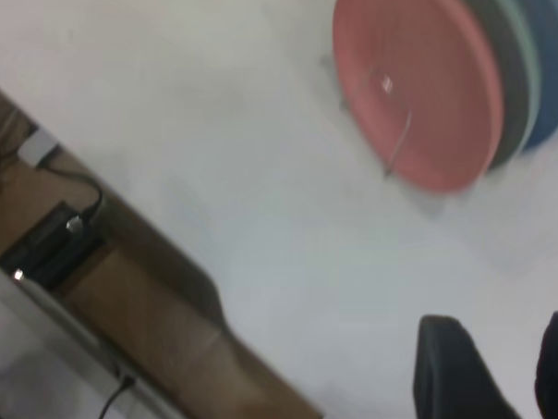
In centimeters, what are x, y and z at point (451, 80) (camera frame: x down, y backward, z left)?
(-9.7, -42.5, -12.9)

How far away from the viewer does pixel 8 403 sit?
2.475 feet

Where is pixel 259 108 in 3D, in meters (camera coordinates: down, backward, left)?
(-0.100, -0.556, 0.020)

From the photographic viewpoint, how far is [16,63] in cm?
55.0

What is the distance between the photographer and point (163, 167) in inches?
20.92

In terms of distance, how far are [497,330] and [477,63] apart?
0.834ft

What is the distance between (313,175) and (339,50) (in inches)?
4.61

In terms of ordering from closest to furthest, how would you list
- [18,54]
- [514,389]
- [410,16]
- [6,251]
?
1. [410,16]
2. [514,389]
3. [18,54]
4. [6,251]

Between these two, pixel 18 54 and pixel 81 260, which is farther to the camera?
pixel 81 260

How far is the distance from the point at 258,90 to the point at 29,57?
8.84 inches

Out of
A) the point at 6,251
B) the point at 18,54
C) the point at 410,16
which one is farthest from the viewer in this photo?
the point at 6,251

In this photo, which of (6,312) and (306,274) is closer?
(306,274)

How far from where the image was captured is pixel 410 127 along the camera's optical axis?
503 mm

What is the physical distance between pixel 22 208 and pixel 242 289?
3.449 ft

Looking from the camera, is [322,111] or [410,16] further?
[322,111]

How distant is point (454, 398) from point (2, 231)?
4.723 feet

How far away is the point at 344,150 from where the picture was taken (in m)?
0.550

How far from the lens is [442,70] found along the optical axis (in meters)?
0.431

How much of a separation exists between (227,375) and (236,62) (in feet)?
2.933

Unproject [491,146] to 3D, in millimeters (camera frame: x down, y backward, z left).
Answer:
(-44, -395, -148)

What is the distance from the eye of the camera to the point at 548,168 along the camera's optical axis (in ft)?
1.832

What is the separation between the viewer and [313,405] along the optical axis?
479 millimetres

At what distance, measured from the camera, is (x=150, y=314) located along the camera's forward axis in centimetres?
132.3
